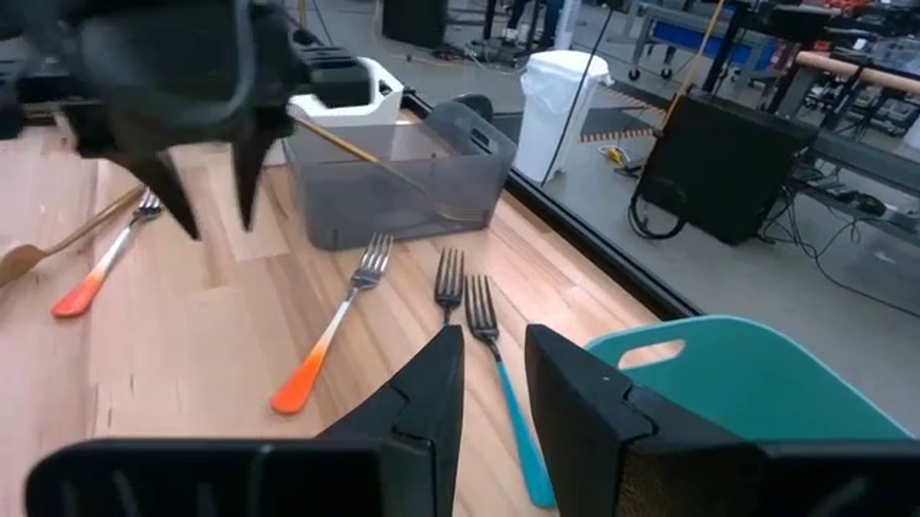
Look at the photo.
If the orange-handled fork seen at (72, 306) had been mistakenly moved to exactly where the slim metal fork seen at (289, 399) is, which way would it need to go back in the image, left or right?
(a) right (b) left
(b)
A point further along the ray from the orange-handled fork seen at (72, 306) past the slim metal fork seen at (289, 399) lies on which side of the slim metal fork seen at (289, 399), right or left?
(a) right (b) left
(a)
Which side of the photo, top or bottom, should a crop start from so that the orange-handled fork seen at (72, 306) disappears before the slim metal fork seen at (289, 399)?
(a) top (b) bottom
(a)
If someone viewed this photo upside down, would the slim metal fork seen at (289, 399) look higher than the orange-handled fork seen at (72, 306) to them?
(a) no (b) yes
(b)
